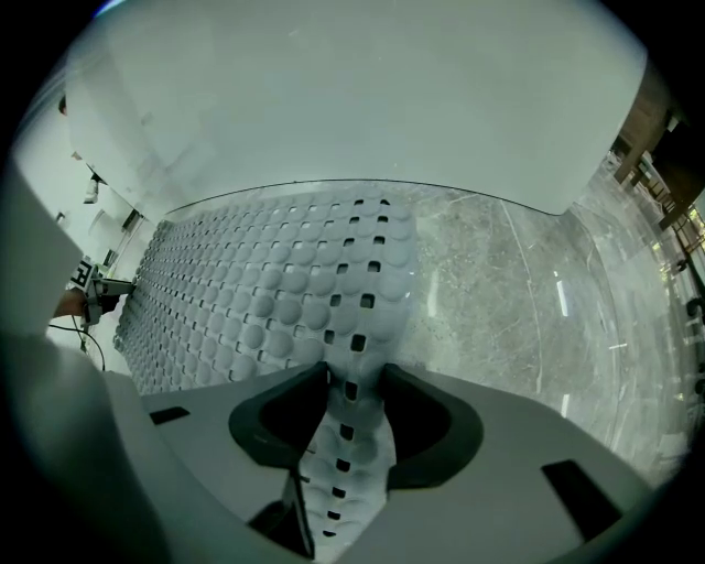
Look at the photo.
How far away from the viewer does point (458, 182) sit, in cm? 16
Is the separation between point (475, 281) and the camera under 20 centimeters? yep
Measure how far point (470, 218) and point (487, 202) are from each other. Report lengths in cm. 4
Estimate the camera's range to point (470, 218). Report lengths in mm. 147
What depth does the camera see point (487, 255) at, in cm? 13
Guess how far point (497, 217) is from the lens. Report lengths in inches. 6
